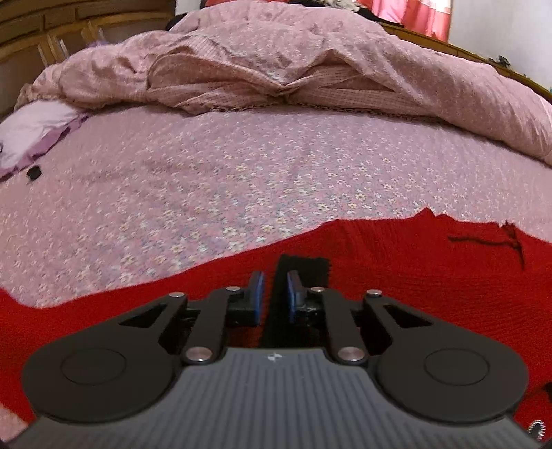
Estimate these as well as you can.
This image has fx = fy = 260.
[request] distance camera pixel 350,174
Measure in cm.
[reply] 31.2 centimetres
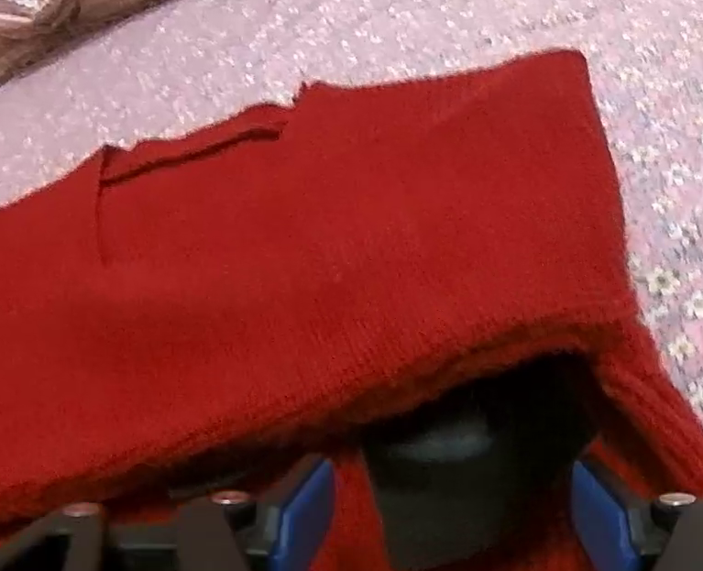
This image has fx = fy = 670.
[request] distance camera pixel 203,269
Measure in cm.
[reply] 26.2 centimetres
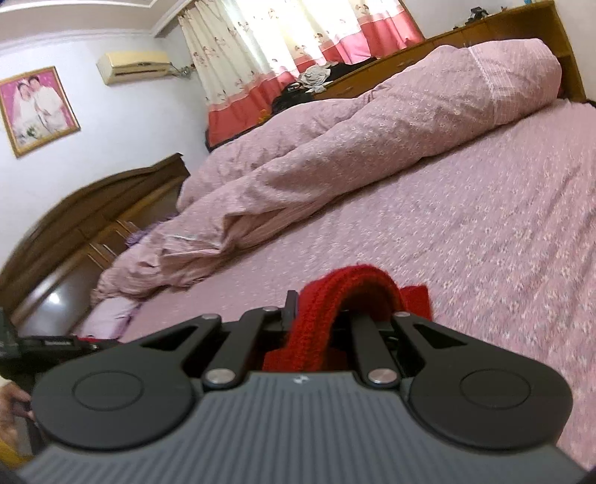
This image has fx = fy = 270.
[request] distance camera pixel 408,17
Measure in cm.
[reply] 186.3 centimetres
